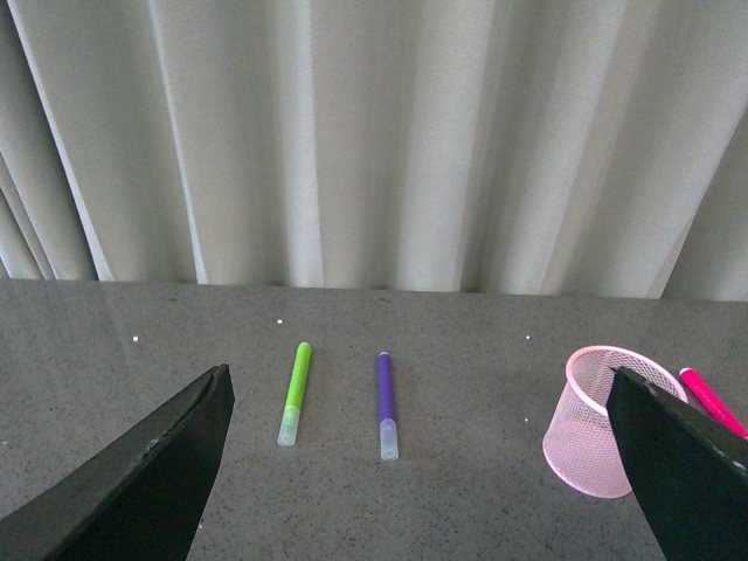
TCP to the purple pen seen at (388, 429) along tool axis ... 22.9 centimetres.
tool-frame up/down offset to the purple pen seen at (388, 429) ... Down: 25.9 centimetres.
